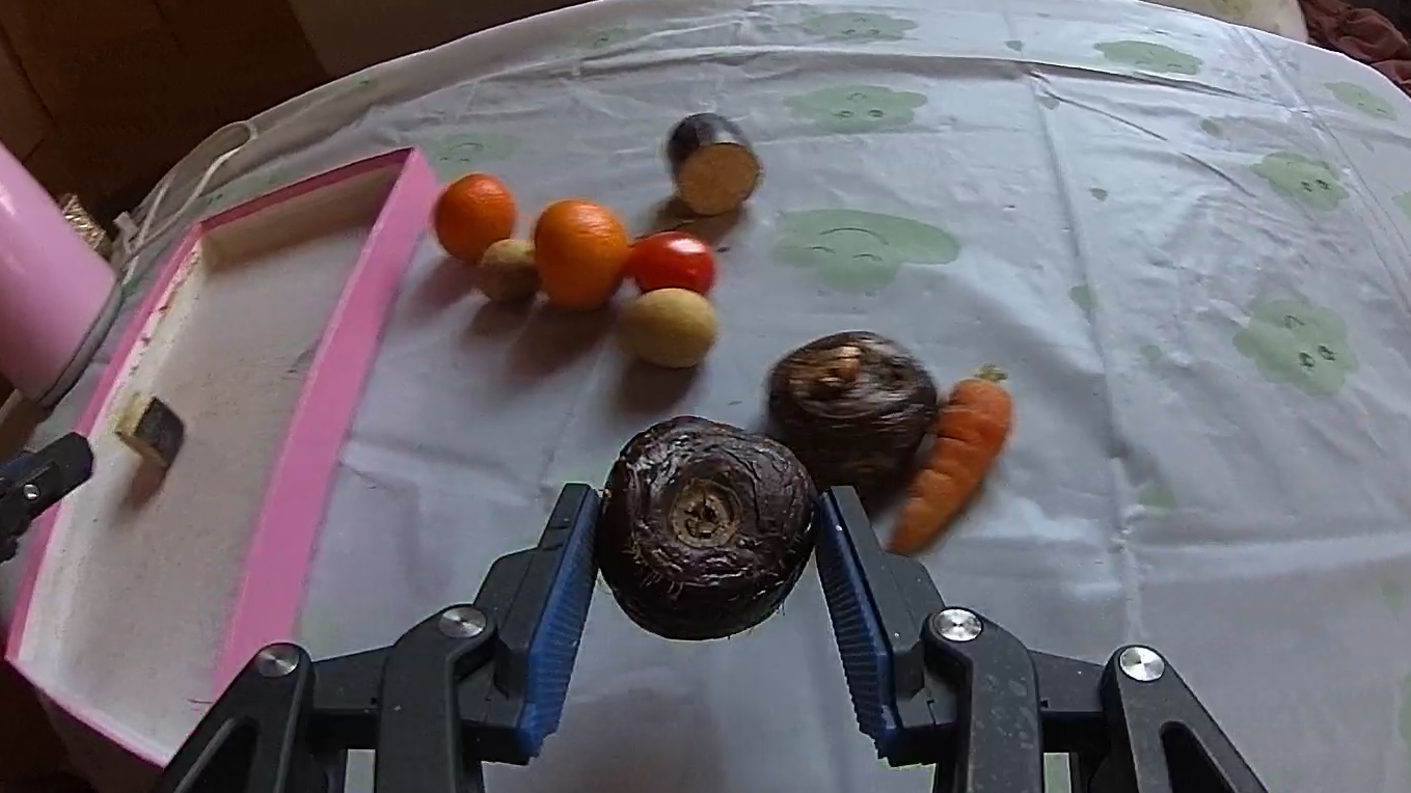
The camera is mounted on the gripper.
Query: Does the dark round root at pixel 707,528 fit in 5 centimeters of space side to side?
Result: yes
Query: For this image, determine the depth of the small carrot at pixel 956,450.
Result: 15.4 centimeters
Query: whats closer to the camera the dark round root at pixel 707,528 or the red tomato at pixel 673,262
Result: the dark round root
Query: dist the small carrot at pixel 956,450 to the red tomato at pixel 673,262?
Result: 11.2 centimeters
